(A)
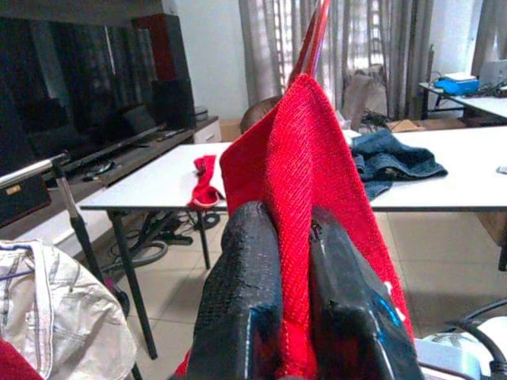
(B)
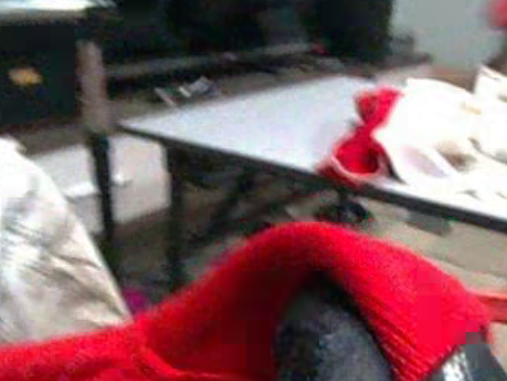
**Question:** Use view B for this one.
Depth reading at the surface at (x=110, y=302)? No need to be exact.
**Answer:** 72 centimeters

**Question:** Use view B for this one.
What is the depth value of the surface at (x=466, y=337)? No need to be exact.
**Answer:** 7 centimeters

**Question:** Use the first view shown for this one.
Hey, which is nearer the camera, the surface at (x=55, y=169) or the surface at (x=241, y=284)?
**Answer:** the surface at (x=241, y=284)

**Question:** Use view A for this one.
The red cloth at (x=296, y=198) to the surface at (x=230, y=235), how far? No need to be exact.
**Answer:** 2 centimeters

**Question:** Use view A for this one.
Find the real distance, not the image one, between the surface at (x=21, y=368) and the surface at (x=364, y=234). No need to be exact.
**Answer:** 62 centimeters

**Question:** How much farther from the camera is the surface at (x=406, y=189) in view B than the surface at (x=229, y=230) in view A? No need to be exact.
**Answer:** 69 centimeters

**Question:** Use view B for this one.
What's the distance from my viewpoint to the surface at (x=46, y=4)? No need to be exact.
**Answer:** 76 centimeters

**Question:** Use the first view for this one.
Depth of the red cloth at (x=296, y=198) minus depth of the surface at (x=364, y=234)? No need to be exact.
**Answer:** -2 centimeters

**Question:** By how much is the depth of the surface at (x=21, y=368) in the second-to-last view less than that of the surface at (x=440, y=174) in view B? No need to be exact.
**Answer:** 29 centimeters

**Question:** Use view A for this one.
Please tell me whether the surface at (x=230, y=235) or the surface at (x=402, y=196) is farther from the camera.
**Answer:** the surface at (x=402, y=196)

